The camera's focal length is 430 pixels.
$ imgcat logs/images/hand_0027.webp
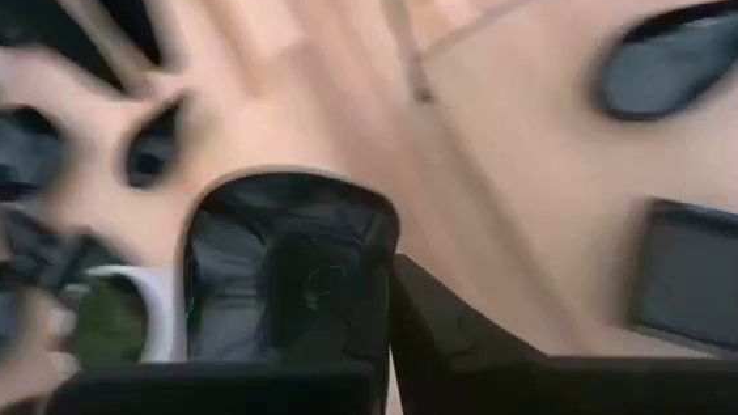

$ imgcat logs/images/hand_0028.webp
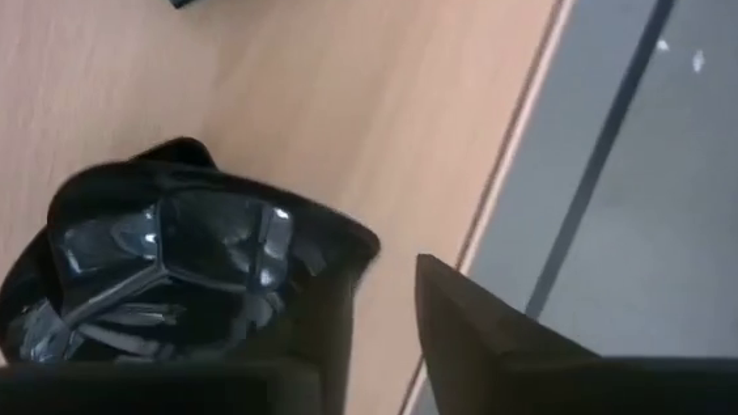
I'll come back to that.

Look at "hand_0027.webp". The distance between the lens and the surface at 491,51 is 10.2 inches.
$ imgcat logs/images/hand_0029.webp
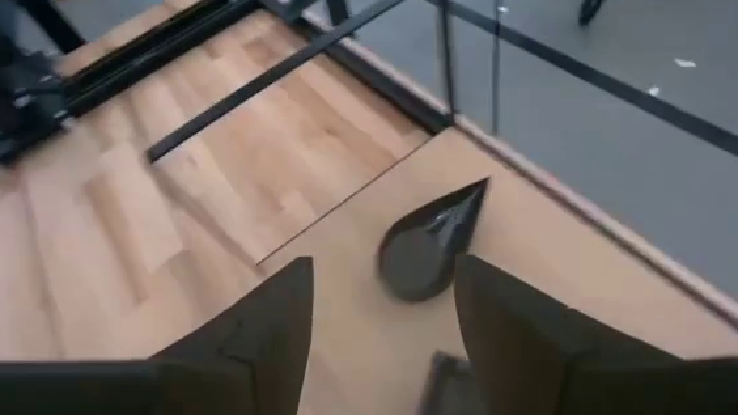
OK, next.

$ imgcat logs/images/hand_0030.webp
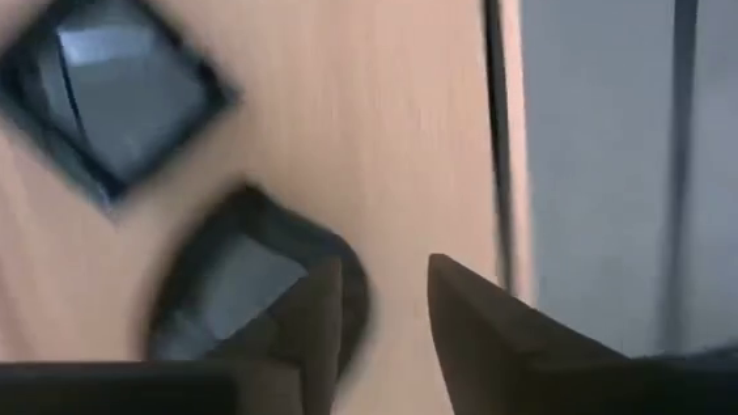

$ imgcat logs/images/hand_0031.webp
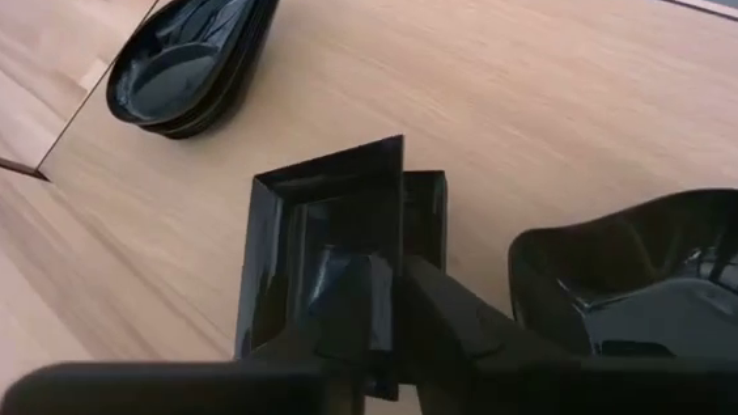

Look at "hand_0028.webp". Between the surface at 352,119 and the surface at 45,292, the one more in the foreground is the surface at 45,292.
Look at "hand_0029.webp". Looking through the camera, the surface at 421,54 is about 69.6 inches away.
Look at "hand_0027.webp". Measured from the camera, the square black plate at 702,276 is 8.1 inches away.
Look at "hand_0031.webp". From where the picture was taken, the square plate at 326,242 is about 5.1 inches away.
